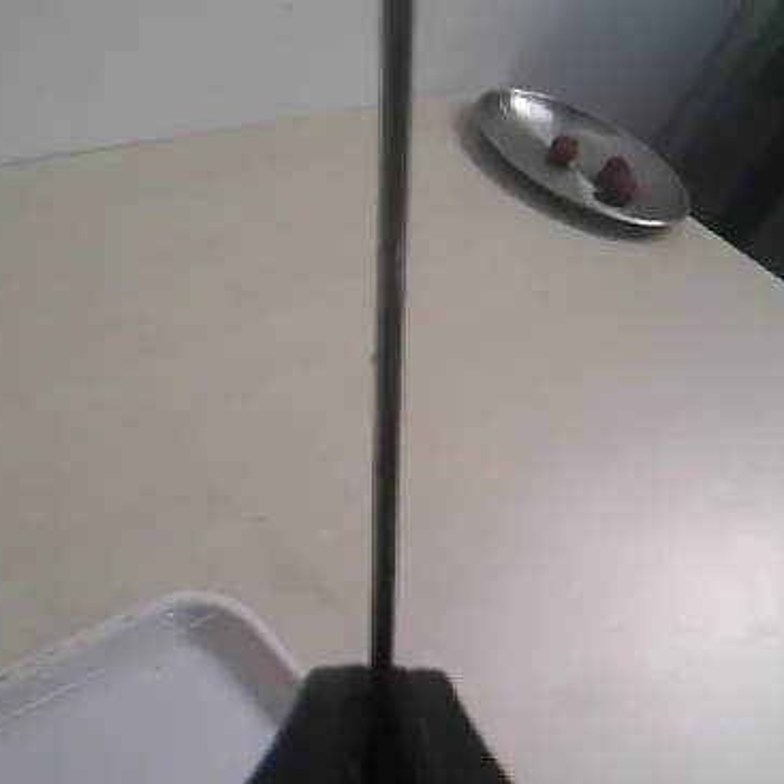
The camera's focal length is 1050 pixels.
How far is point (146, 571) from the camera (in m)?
0.412
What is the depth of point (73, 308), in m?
0.513
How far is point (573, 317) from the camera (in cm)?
69.2
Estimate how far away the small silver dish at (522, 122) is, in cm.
88.7
